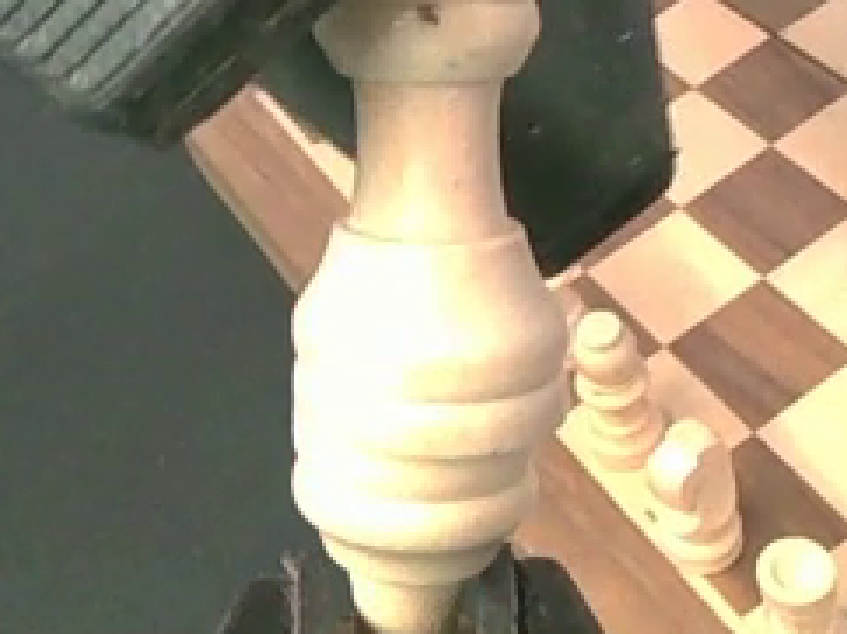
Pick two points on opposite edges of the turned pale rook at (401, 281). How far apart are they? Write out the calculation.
Actual size ≈ 1.4 cm
Edges: (309, 281), (544, 281)
Size in the image = 544 - 309 = 235 px
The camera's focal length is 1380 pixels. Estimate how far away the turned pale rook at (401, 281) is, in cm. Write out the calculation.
Depth = focal length · actual size / size in the image = 1380 · 1.4 / 235 = 8.2 cm
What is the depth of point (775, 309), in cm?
31.4
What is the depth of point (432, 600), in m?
0.084
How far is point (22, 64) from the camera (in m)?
0.074
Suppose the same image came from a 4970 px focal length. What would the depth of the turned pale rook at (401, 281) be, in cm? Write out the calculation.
Depth = focal length · actual size / size in the image = 4970 · 1.4 / 235 = 29.6 cm
